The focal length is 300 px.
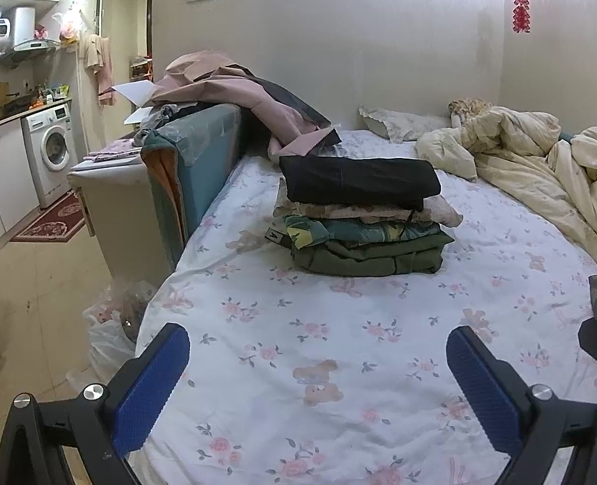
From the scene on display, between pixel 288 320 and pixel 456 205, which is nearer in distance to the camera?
pixel 288 320

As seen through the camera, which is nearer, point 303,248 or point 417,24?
point 303,248

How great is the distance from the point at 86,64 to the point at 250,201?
8.285 feet

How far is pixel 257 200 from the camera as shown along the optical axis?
0.636m

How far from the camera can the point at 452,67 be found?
130.4 cm

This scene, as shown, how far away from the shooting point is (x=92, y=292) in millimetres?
1052

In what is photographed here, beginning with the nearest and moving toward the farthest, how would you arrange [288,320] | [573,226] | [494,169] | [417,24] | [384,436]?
[384,436], [288,320], [573,226], [494,169], [417,24]

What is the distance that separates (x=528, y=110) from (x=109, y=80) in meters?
3.195

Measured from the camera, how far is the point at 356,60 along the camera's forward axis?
4.309 ft

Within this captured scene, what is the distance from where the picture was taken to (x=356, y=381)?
0.312 metres

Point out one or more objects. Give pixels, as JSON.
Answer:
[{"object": "washing machine", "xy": [51, 149]}]

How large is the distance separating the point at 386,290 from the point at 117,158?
25.90 inches

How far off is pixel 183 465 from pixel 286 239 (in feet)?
1.246

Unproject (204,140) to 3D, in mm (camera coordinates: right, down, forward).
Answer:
(-170, -183, 505)

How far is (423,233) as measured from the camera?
47.4 cm

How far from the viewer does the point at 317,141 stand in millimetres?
865

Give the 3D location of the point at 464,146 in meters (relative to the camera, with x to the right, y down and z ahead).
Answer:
(0.576, -0.340, 0.905)

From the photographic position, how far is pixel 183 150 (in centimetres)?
42.0
